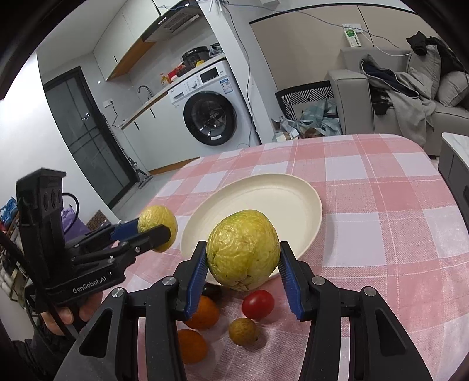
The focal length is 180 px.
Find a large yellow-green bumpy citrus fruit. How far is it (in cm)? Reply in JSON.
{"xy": [243, 246], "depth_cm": 9.1}
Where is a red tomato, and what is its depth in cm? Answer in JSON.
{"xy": [258, 304], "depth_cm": 14.1}
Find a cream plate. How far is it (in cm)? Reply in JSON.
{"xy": [287, 200], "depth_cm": 25.7}
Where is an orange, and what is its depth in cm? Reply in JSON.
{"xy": [193, 345], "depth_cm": 12.3}
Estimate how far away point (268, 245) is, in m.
0.095
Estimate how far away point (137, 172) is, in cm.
213.4
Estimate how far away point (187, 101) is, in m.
1.216
